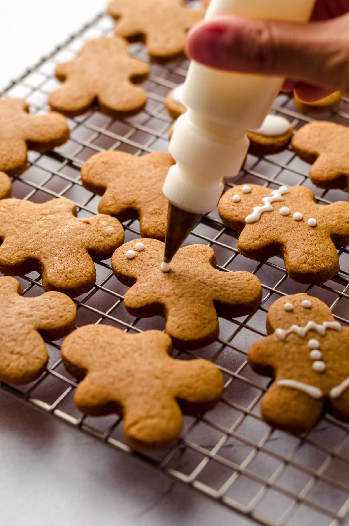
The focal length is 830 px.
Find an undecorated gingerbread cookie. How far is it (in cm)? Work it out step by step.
Location: (139, 382)
Edges: (61, 349), (205, 410)
Size in the image = √((205 - 61)² + (410 - 349)²) = 156 px
Real size ≈ 6.6 cm
Distance = focal length × real size / size in the image = 830 × 6.6 / 156 = 35.1 cm
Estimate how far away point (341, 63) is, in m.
0.304
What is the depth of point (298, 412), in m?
0.343
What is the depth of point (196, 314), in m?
0.371
